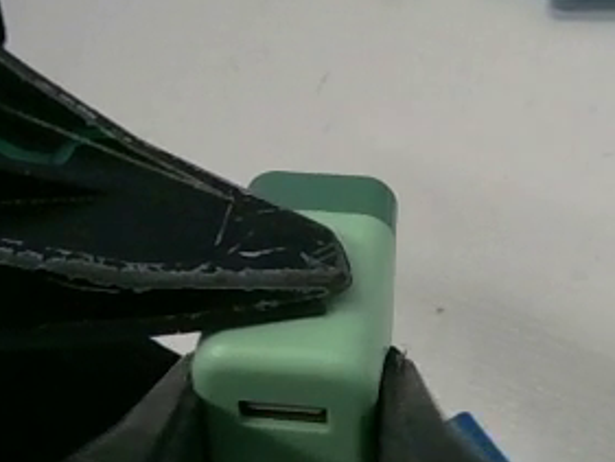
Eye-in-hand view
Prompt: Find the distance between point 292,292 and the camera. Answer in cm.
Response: 12.1 centimetres

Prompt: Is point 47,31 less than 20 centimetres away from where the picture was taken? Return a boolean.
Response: false

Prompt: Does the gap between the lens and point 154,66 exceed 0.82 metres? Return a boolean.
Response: false

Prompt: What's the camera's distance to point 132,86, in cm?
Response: 53.9 centimetres

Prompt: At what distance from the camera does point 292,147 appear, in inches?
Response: 18.6 inches

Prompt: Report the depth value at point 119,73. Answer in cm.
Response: 55.0 centimetres

